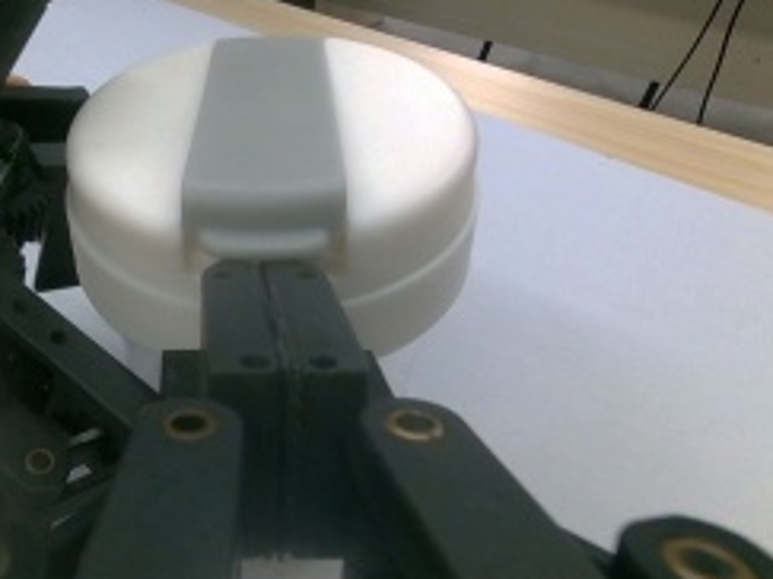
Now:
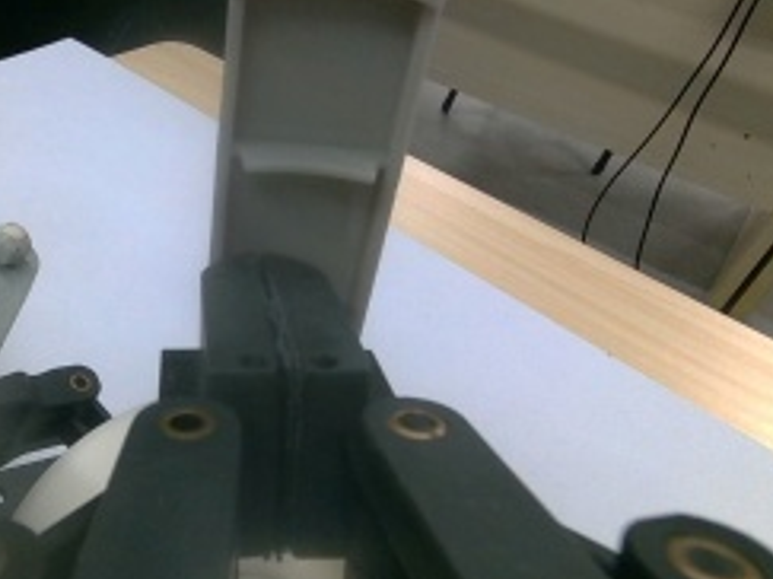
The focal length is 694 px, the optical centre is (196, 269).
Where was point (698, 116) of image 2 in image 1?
[735, 31]
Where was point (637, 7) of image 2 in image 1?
out of view
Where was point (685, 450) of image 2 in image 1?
[682, 218]
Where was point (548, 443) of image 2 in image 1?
[554, 223]
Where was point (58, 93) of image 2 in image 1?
[96, 23]
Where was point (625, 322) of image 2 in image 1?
[632, 149]
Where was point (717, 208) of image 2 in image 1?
out of view
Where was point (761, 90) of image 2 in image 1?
out of view
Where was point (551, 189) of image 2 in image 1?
hidden
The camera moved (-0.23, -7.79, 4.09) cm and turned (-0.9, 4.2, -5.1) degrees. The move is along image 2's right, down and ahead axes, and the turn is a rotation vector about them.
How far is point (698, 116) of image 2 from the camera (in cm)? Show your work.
Same point in image 1: (735, 31)
Lens distortion: small
Corrected for the turn = (735, 31) rotated by (0.9, -4.2, 5.1) degrees = (678, 76)
Shift in y = 76 − 116 = -40 px
Pixels from centre = 76 − 269 = -193 px
Depth = (focal length × move down − pixels from centre × move ahead) ÷ shift = (694 × (-7.79) − (-193) × 4.09) ÷ (-40) = (-5406.26 − (-789.37)) ÷ (-40) = -4616.89 ÷ (-40) = 115.4 cm
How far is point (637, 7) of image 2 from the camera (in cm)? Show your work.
Same point in image 1: out of view, so can't triangulate
Depth by eye ≈ 112.8 cm
